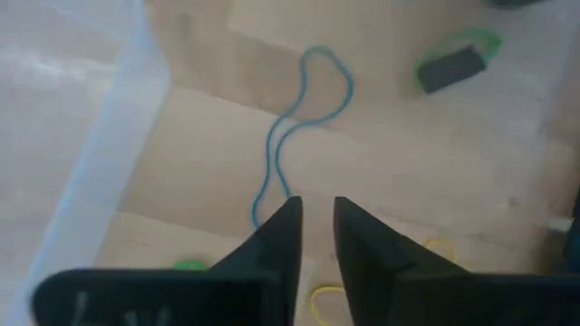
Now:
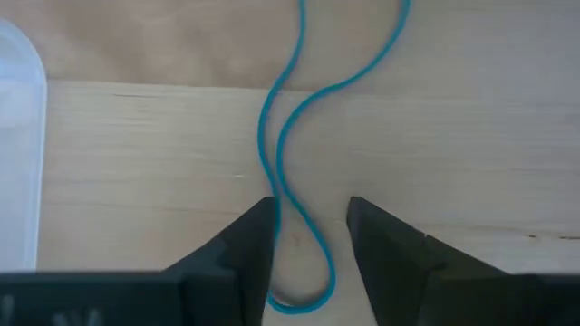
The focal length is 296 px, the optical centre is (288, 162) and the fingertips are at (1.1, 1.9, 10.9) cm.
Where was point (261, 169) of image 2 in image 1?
[264, 161]
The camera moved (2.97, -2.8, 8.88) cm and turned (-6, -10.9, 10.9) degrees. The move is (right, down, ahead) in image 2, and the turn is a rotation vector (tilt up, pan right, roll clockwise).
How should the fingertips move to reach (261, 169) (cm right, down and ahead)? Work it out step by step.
Match in image 1: (264, 161)
Lens distortion: small
With the camera's turn undone = (264, 161) rotated by (6, 10.9, -10.9) degrees = (317, 129)
Parallax in x = 317 - 261 = 56 px
Pixels from centre = 317 - 288 = 29 px
Depth = (focal length * move right - pixels from centre * move ahead) / parallax = (296 * 2.97 - 29 * 8.88) / 56 = (879.12 - 257.52) / 56 = 621.6 / 56 = 11.1 cm
Right of the camera = (x - centre x) * depth / focal length = (261 - 288) * 11.1 / 296 = -1.0 cm
Down from the camera = (y - centre y) * depth / focal length = (169 - 162) * 11.1 / 296 = 0.3 cm
Offset = (right, down, depth) - fingertips = (-1.0, 0.3, 11.1) - (1.1, 1.9, 10.9) = (-2.1, -1.6, 0.2) cm
Between the fingers? maybe
